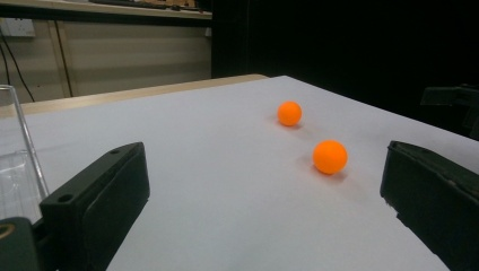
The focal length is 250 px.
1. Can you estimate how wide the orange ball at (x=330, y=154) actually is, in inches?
1.5 inches
